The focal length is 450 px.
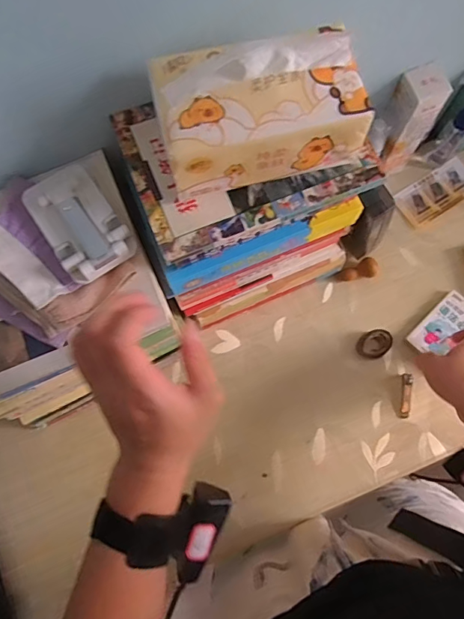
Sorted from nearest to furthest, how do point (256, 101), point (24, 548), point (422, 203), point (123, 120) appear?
point (256, 101), point (123, 120), point (24, 548), point (422, 203)

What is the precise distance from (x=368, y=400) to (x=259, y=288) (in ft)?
0.699

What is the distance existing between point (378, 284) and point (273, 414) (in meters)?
0.240

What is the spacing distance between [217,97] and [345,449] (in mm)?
462

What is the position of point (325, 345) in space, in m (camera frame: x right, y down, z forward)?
(0.129, 0.049, 0.621)

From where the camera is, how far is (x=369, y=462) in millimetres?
591

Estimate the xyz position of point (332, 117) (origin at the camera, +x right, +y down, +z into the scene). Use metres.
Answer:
(0.073, -0.140, 0.328)

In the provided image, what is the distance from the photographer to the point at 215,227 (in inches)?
15.05

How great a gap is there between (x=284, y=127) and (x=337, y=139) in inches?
1.94

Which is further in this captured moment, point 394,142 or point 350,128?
point 394,142

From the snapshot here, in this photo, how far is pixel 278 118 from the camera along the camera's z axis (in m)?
0.321

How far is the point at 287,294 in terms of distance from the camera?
0.636 meters

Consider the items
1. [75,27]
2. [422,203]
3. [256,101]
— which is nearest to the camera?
[256,101]

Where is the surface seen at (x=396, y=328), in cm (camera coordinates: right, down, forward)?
(22.9, 2.7, 62.5)

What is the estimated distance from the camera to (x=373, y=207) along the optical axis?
19.54 inches

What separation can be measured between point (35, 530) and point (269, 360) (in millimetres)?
380

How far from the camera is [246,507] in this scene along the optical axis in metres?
0.571

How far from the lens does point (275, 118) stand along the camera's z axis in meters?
0.321

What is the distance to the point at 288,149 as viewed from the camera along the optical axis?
13.55 inches

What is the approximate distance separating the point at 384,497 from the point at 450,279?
34.4 cm

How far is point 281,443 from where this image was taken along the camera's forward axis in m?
0.600

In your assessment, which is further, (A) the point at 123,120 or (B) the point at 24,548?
(B) the point at 24,548

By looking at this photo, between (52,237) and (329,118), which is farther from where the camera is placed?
(52,237)
